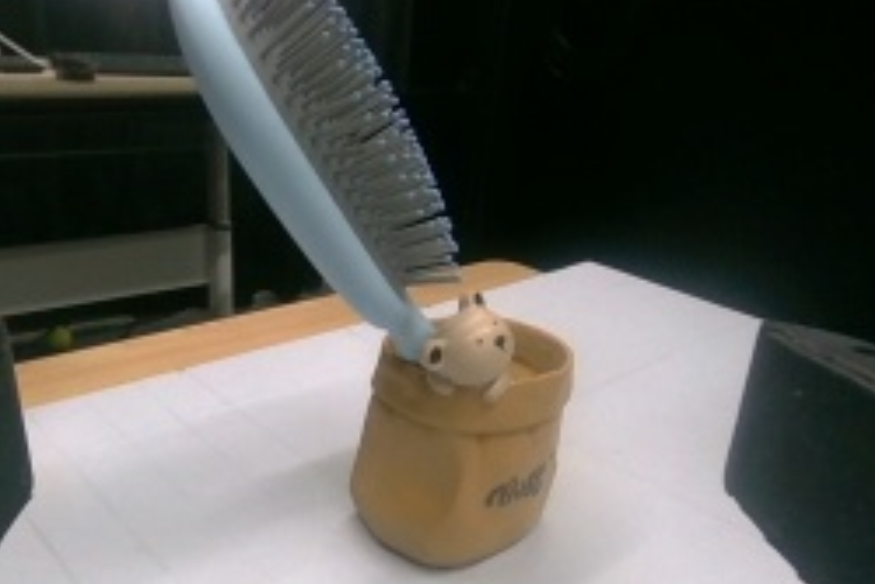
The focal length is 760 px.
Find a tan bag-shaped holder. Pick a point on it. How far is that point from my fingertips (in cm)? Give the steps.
Where the fingertips would meet: pixel (374, 367), depth ≈ 10.8 cm
Tan bag-shaped holder: pixel (456, 459), depth ≈ 27.2 cm
Ahead = object depth - fingertip depth = 27.2 - 10.8 = 16.4 cm
Right of the fingertips ≈ 3.7 cm
Down from the fingertips ≈ 2.6 cm
Distance = √(ahead² + right² + down²) = √(16.4² + 3.7² + 2.6²) = 17.0 cm
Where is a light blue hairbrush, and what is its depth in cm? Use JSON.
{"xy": [295, 92], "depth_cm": 19.1}
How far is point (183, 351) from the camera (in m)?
0.508
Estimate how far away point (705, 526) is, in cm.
33.0
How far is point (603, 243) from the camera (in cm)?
148.2
